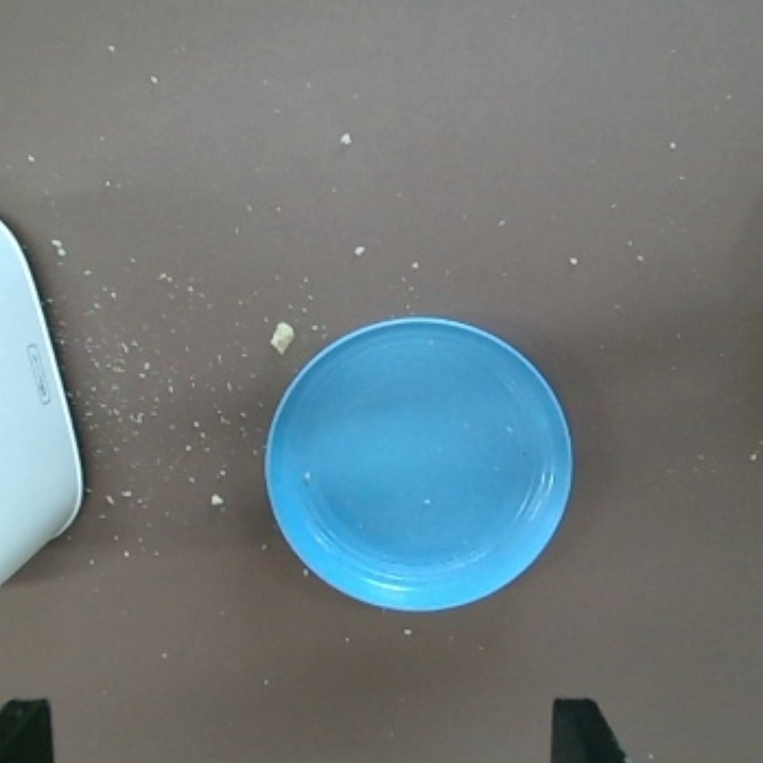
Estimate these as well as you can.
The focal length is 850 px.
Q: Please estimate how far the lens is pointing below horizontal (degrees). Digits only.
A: 79
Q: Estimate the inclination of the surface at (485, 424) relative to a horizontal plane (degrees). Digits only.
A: 6
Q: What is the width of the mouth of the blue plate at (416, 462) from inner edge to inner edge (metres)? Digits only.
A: 0.184
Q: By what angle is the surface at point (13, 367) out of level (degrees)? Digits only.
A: 89
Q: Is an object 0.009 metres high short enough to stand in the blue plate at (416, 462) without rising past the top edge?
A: Yes.
